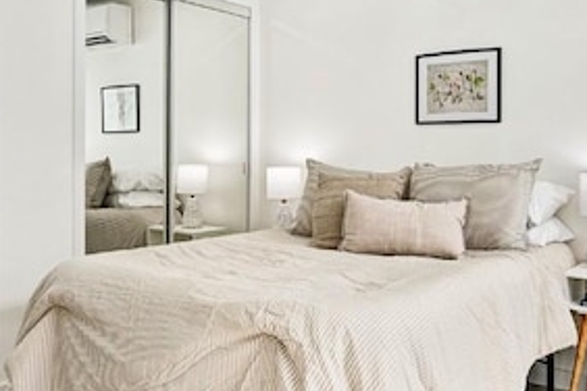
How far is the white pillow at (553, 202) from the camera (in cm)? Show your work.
Endpoints: (539, 179), (539, 225)
True size ≈ 22.0 cm
Size in the image = 225 - 179 = 46 px
Focal length ≈ 640 px
Depth = focal length * true size / size in the image = 640 * 22.0 / 46 = 306.1 cm
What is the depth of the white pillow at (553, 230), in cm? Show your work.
Endpoints: (527, 240), (573, 232)
True size ≈ 22.2 cm
Size in the image = sqrt((573 - 527)^2 + (240 - 232)^2) = 47 px
Depth = focal length * true size / size in the image = 640 * 22.2 / 47 = 302.3 cm
